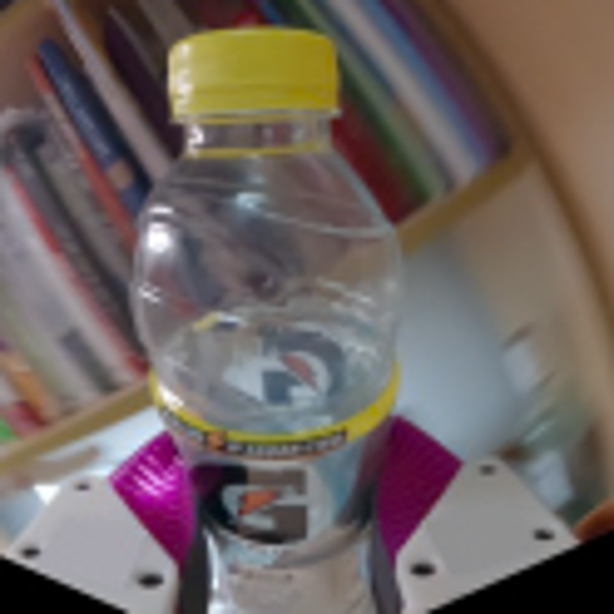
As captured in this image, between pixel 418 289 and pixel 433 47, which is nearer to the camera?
pixel 433 47

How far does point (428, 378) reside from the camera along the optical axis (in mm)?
683

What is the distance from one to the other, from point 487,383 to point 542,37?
22.96 inches

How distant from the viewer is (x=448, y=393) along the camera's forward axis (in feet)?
2.24

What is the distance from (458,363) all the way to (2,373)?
2.091 feet

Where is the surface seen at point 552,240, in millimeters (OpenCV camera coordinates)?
(203, -47, 313)

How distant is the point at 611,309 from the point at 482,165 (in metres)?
0.17

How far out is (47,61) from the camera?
0.30 meters

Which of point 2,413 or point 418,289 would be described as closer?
point 2,413

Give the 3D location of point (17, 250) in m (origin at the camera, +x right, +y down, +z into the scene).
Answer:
(-0.278, -0.045, 0.347)

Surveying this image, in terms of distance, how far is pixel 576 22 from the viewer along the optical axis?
166 mm

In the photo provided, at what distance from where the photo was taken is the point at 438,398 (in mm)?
685

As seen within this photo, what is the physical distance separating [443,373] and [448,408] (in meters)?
0.06

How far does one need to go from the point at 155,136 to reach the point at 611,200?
13.63 inches

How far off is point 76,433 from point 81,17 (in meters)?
0.36

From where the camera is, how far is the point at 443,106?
0.29 meters

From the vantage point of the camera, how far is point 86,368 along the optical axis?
1.205ft

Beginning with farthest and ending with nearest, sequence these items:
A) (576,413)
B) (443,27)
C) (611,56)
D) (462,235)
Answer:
(462,235), (576,413), (443,27), (611,56)

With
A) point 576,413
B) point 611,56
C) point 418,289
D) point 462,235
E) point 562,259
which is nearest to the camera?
point 611,56

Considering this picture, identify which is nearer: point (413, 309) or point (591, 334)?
point (591, 334)

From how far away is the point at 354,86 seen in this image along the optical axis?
324 millimetres

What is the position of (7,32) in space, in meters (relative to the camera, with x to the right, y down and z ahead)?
(-0.278, -0.243, 0.264)

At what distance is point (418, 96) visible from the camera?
11.64 inches
